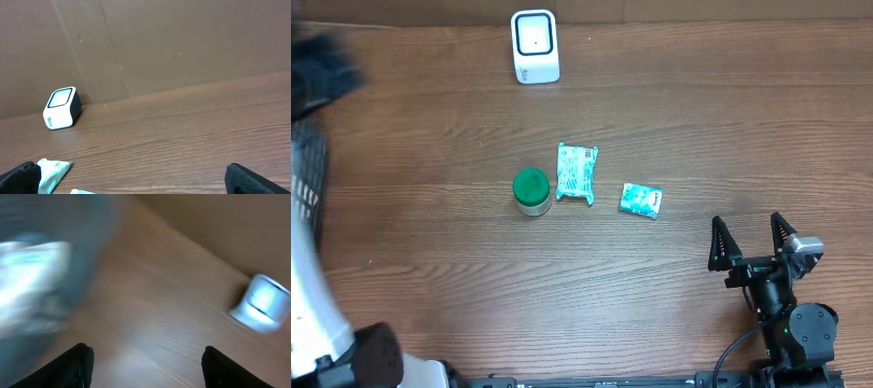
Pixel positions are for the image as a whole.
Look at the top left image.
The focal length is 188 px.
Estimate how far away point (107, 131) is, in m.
0.49
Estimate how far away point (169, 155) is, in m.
0.36
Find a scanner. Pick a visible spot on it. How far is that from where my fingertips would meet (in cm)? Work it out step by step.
Where the fingertips would meet: pixel (135, 171), depth ~ 9.5 cm
Scanner: pixel (62, 108), depth ~ 55.3 cm
Ahead = object depth - fingertip depth = 55.3 - 9.5 = 45.8 cm
Right of the fingertips ~ -21.9 cm
Down from the fingertips ~ -2.0 cm
Straight-line distance = sqrt(ahead**2 + right**2 + down**2) = sqrt(45.8**2 + (-21.9)**2 + (-2.0)**2) = 50.8 cm
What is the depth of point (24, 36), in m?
0.62
